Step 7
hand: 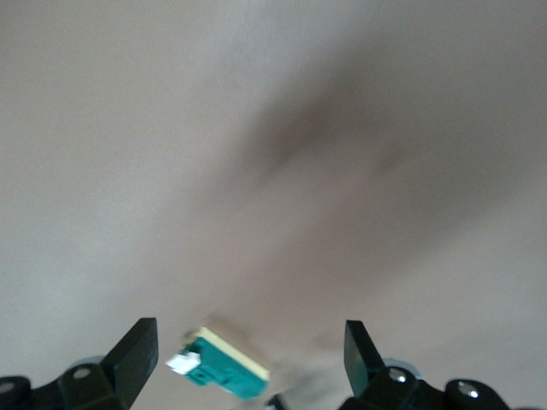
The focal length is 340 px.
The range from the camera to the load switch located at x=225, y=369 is 415 millimeters.
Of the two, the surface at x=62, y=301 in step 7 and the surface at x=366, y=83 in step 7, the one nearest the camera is the surface at x=366, y=83 in step 7.
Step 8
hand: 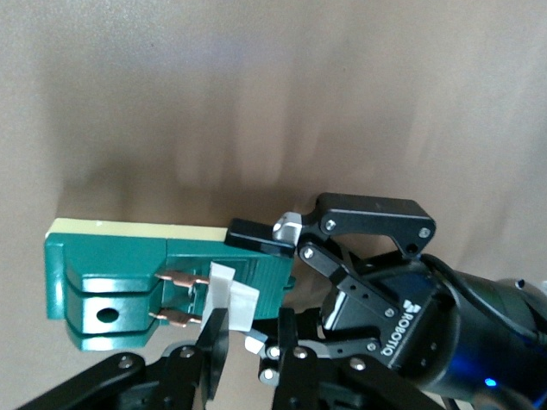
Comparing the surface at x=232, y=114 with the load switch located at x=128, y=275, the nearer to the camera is the load switch located at x=128, y=275.
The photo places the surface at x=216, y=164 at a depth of 179 millimeters.
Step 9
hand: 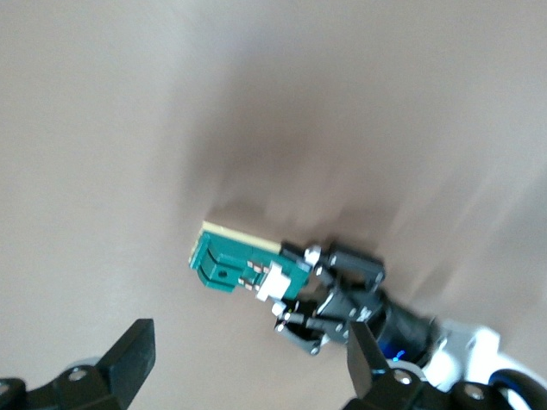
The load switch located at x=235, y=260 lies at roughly 311 millimeters from the camera.
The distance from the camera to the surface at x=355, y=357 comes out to 131 millimeters.
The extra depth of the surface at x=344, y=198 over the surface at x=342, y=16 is 77 millimeters.
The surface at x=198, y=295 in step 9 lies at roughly 381 millimeters from the camera.
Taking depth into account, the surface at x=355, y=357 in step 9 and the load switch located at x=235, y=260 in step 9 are 192 millimeters apart.
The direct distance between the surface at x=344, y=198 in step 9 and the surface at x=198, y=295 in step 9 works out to 196 millimeters.
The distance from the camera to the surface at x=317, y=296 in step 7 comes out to 389 millimeters.
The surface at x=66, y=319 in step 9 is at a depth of 376 millimeters.
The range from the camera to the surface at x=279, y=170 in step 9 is 323 millimeters.
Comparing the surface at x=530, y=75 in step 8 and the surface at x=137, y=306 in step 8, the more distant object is the surface at x=530, y=75 in step 8.
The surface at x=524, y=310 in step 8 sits 182 millimeters from the camera.
